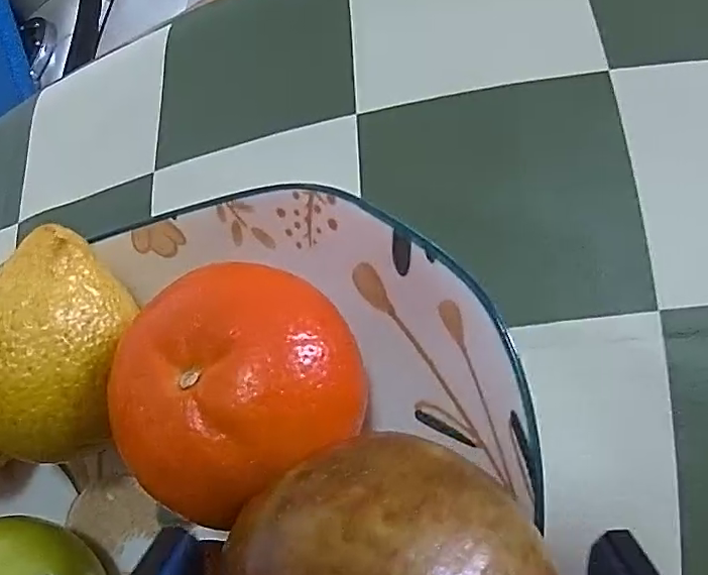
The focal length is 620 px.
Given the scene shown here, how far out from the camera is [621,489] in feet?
0.457

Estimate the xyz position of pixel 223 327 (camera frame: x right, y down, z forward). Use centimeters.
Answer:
(-2.7, 0.8, 12.9)

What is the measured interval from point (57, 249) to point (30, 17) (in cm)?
89.9

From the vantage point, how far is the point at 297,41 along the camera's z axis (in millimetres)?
210

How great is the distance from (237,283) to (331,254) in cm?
3.4

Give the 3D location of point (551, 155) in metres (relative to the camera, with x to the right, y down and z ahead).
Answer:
(0.055, -0.038, 0.167)

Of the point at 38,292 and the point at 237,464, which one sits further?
the point at 38,292

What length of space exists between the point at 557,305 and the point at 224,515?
9.8cm

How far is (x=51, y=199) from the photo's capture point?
240 mm

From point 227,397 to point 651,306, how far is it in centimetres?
10.7

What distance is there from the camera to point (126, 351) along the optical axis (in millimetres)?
138

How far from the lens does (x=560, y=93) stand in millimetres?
171

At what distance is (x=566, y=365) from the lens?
0.152m

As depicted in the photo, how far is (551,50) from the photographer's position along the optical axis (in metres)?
0.175

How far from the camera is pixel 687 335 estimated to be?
14.2 centimetres

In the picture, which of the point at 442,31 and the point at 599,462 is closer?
the point at 599,462
